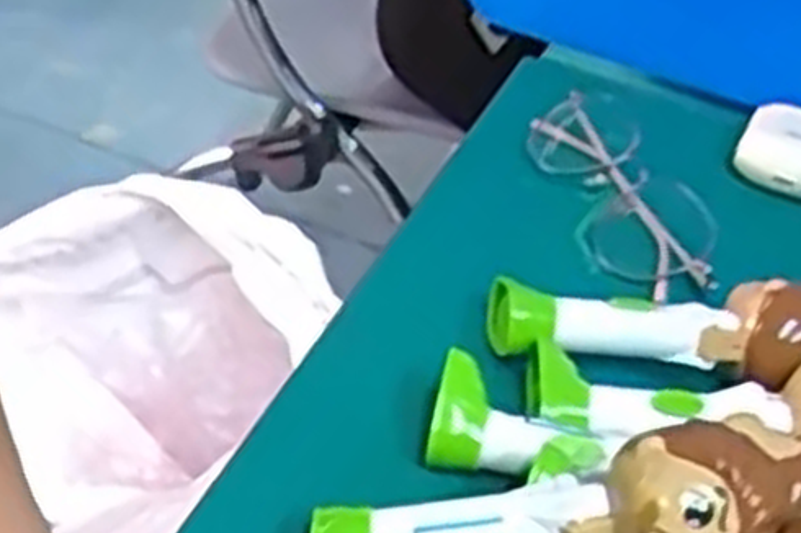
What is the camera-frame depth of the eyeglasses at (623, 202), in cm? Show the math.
Opposite edges: (536, 116), (708, 293)
Actual size across the line of sight: about 10.3 cm
Size in the image = sqrt((708 - 536)^2 + (293 - 116)^2) = 247 px
Focal length: about 1280 px
Depth = focal length * actual size / size in the image = 1280 * 10.3 / 247 = 53.4 cm
